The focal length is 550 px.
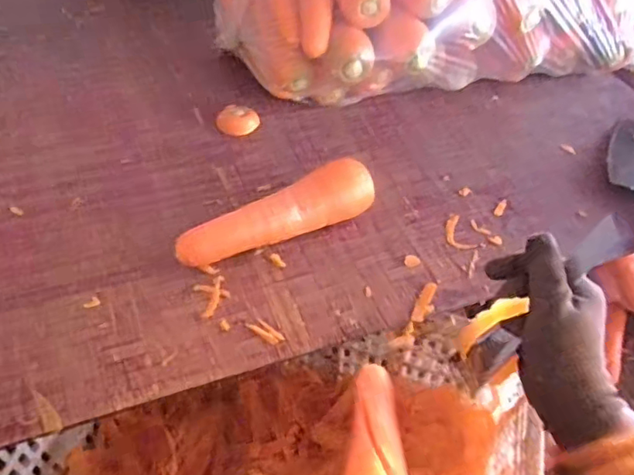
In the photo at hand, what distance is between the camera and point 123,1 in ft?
2.814

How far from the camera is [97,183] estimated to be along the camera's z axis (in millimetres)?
606

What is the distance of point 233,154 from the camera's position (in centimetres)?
65.6

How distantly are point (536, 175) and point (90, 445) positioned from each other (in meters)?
0.638

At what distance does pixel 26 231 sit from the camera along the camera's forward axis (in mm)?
560

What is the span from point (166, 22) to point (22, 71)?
209 millimetres

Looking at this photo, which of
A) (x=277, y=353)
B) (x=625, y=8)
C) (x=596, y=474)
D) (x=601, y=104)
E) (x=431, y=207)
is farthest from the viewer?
(x=601, y=104)

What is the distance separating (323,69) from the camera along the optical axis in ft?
2.091

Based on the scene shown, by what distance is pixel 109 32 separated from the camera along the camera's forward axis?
795mm

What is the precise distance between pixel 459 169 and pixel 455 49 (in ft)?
0.505

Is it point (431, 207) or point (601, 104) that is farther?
point (601, 104)

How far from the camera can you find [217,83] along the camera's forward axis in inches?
28.83

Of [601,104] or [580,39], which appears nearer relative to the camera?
[580,39]

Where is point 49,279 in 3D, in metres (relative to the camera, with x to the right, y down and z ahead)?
(-0.247, 0.039, 0.527)

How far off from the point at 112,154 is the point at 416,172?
350 millimetres

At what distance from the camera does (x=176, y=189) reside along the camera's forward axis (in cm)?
61.3

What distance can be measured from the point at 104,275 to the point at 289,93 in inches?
11.98

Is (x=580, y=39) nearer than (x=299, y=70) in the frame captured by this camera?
No

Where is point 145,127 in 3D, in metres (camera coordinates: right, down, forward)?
(-0.204, -0.132, 0.673)

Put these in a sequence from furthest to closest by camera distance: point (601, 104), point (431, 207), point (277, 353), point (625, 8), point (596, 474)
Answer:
point (601, 104), point (625, 8), point (431, 207), point (277, 353), point (596, 474)

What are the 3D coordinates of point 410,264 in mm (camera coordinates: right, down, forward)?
(97, 28, 567)

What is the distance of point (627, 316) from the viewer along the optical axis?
34.98 inches

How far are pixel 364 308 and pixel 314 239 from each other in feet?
0.307
